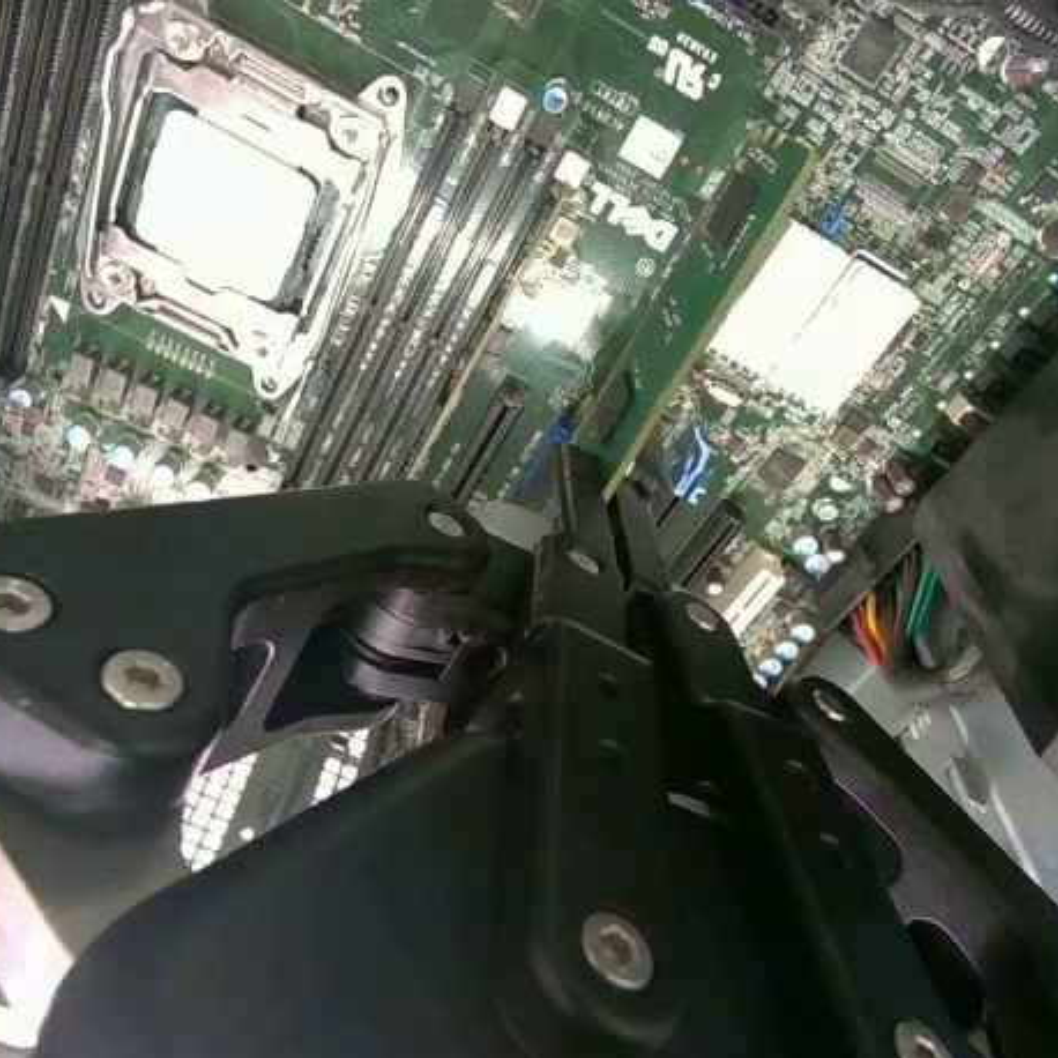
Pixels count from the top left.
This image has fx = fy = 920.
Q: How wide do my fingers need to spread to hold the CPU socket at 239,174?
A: about 76 mm
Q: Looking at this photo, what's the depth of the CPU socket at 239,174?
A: about 245 mm
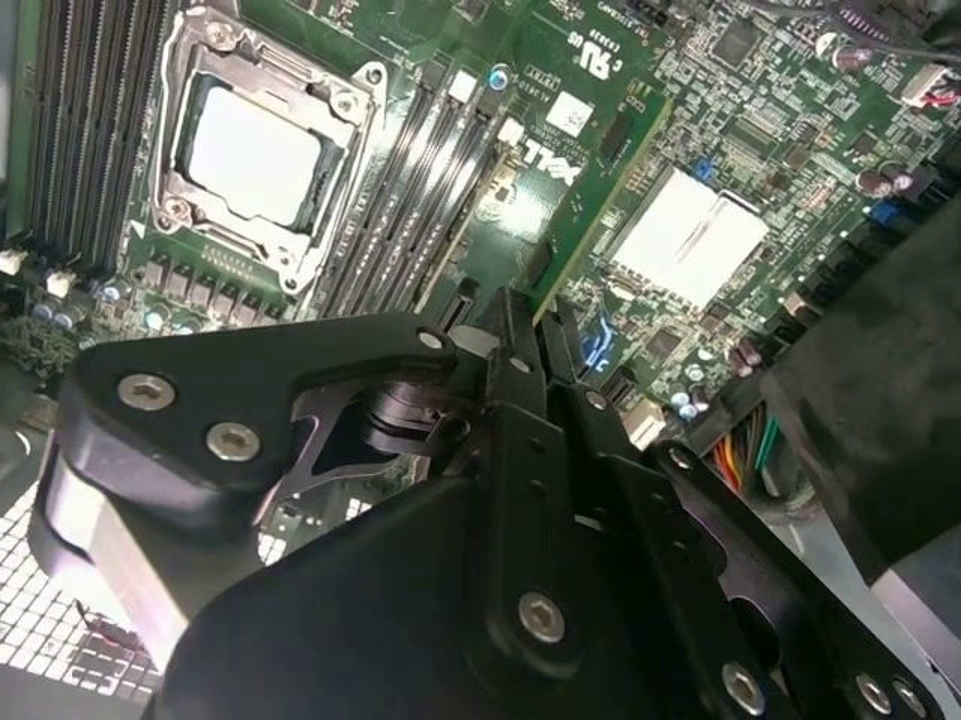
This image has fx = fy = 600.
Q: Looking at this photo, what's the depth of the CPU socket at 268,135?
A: about 216 mm
